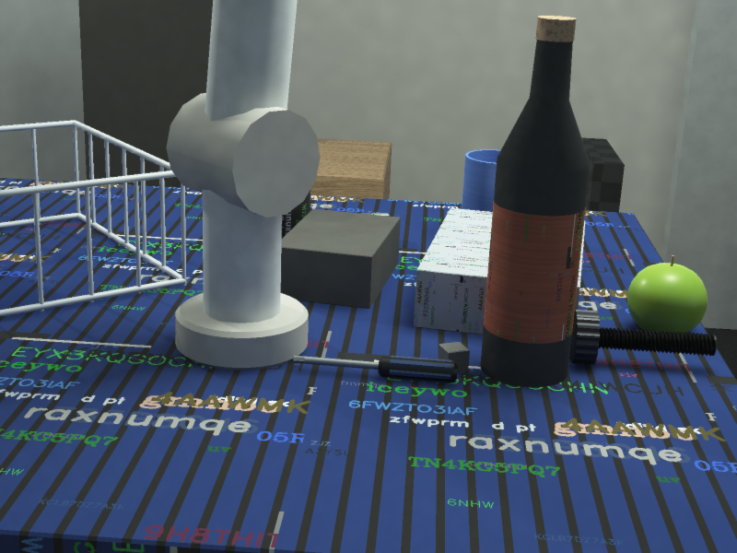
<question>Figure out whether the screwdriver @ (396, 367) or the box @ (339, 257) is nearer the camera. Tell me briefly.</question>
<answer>That's the screwdriver.</answer>
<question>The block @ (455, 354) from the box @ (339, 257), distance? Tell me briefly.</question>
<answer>Roughly 0.19 m in a straight line.</answer>
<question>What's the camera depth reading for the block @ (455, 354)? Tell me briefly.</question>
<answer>It's 0.94 m away.</answer>
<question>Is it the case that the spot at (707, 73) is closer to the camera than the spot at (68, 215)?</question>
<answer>no</answer>
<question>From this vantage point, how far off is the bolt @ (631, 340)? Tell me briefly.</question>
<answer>0.96 m or so.</answer>
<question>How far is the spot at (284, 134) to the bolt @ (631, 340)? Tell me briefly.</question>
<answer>The distance is about 0.35 m.</answer>
